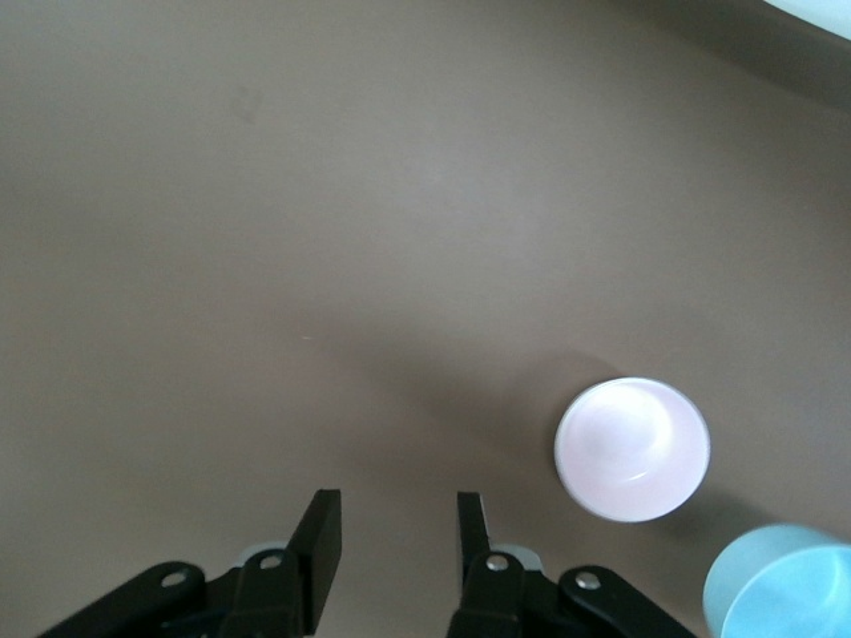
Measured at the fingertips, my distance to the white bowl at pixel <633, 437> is 349 mm.
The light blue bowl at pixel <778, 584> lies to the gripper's right.
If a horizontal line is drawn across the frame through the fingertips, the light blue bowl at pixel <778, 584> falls below it.
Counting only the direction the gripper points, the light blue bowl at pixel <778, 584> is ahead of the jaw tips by 236 mm.
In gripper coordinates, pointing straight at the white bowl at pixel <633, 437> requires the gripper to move down.
